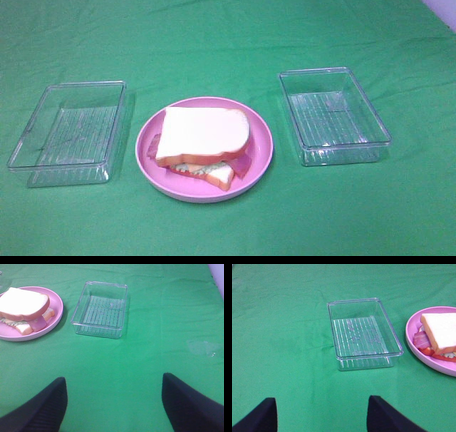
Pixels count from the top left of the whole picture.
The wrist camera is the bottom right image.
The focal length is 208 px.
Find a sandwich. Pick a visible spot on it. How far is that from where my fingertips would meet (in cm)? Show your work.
Where the fingertips would meet: at (320, 411), depth ≈ 12.1 cm
Sandwich: at (441, 336), depth ≈ 42.8 cm
Forward = object depth - fingertip depth = 42.8 - 12.1 = 30.7 cm
Right of the fingertips ≈ 24.4 cm
Down from the fingertips ≈ -7.3 cm
Total distance = √(forward² + right² + down²) = √(30.7² + 24.4² + (-7.3)²) = 39.9 cm
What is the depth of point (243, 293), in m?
0.65
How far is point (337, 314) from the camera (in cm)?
55.1
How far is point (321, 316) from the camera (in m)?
0.57
